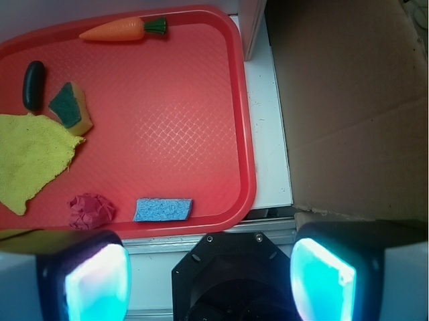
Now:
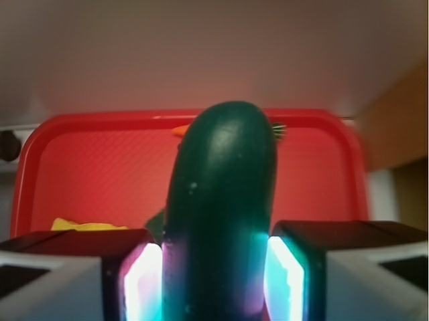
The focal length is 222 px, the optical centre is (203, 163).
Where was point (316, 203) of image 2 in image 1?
[202, 87]
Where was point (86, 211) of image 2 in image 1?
[14, 109]
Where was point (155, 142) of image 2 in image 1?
[67, 48]
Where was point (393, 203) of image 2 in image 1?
[274, 85]
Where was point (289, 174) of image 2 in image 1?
[179, 65]
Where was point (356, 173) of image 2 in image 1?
[235, 58]
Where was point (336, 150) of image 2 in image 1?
[222, 41]
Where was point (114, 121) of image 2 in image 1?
[33, 34]
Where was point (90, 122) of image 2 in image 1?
[16, 38]
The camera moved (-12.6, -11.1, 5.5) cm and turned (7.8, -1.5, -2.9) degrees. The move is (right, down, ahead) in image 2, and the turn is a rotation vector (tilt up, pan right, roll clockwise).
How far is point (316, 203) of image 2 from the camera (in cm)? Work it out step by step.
Match in image 1: (202, 87)
Lens distortion: small
Corrected for the turn = (202, 87) rotated by (-7.8, 1.5, 2.9) degrees = (211, 120)
Parallax in x = 211 - 316 = -105 px
Pixels from centre = 211 - 203 = 8 px
Depth = (focal length × move right - pixels from centre × move ahead) / parallax = (222 × (-12.6) - 8 × 5.5) / (-105) = (-2797.2 - 44) / (-105) = -2841.2 / (-105) = 27.1 cm
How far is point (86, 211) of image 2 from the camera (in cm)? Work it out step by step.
Match in image 1: (14, 109)
Lens distortion: too large to triangulate
Depth by eye ≈ 26.9 cm
